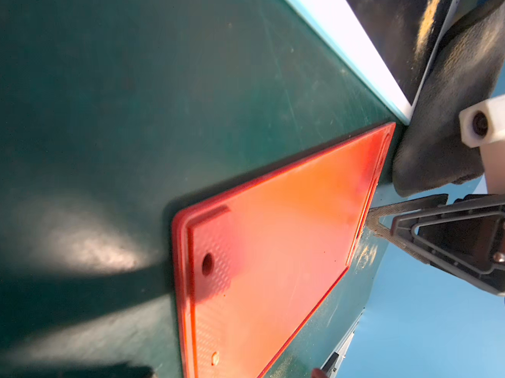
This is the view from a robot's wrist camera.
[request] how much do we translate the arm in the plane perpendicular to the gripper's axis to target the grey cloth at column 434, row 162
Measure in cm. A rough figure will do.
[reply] The move is 19 cm to the right and 3 cm up.
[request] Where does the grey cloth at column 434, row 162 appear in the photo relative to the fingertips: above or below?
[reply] The grey cloth at column 434, row 162 appears above the fingertips in the photo.
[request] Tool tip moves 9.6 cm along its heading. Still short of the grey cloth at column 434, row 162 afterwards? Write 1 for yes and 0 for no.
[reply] 1
